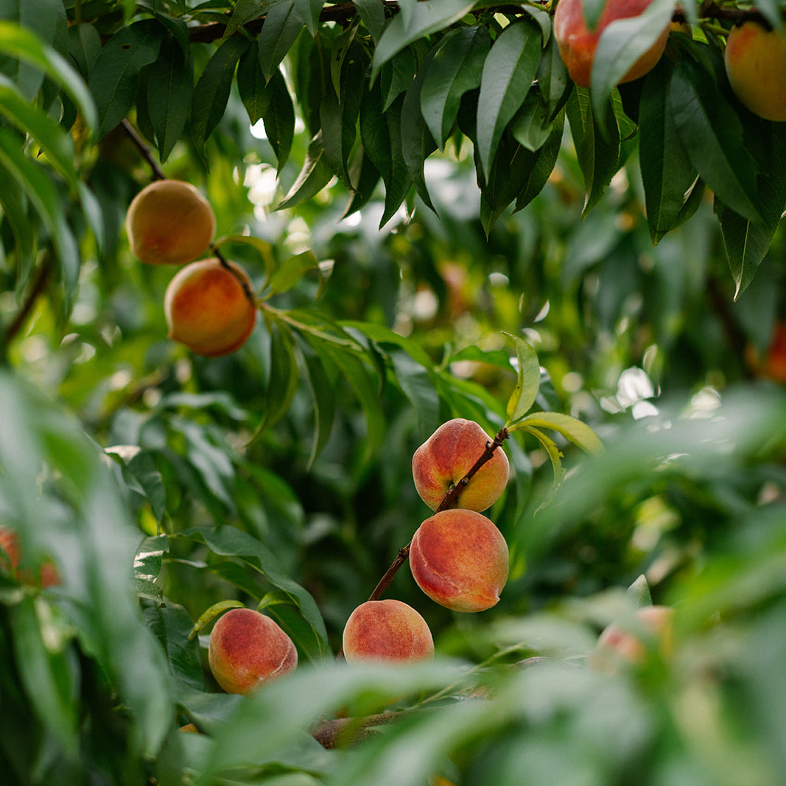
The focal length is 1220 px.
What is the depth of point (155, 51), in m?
0.829
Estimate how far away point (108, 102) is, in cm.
81.4
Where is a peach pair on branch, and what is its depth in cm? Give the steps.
Location: (199, 283)
Edges: (151, 184), (233, 351)
Span in the image = sqrt((233 - 151)**2 + (351 - 184)**2) = 186 px
True span ~ 15.3 cm
Distance = focal length * true span / span in the image = 1220 * 15.3 / 186 = 100.4 cm
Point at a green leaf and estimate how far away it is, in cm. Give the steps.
Location: (663, 155)
Edges: (659, 241), (663, 58)
Span in the image = sqrt((663 - 659)**2 + (241 - 58)**2) = 183 px
True span ~ 10.8 cm
Distance = focal length * true span / span in the image = 1220 * 10.8 / 183 = 72.0 cm
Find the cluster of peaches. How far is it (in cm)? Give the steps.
Location: (434, 564)
Edges: (229, 692), (507, 479)
Span in the image = sqrt((507 - 229)**2 + (692 - 479)**2) = 350 px
True span ~ 21.6 cm
Distance = focal length * true span / span in the image = 1220 * 21.6 / 350 = 75.3 cm
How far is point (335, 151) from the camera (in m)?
0.815
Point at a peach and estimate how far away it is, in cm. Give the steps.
Location: (460, 560)
Edges: (431, 517), (491, 606)
Span in the image = sqrt((491 - 431)**2 + (606 - 517)**2) = 107 px
True span ~ 6.5 cm
Distance = focal length * true span / span in the image = 1220 * 6.5 / 107 = 74.1 cm
